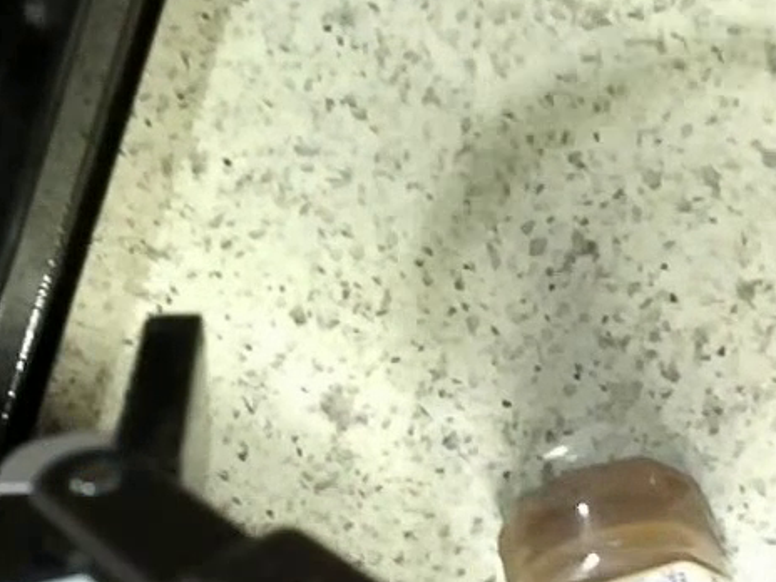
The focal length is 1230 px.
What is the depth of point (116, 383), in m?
0.383
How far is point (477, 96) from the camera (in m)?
0.352
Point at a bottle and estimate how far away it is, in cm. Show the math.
Position in the image: (611, 549)
Edge pixels: (505, 574), (715, 531)
Apparent span = sqrt((715 - 505)^2 + (574 - 531)^2) = 214 px
Real span ≈ 5.5 cm
Depth = focal length * real span / apparent span = 1230 * 5.5 / 214 = 31.6 cm
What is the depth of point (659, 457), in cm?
36.5
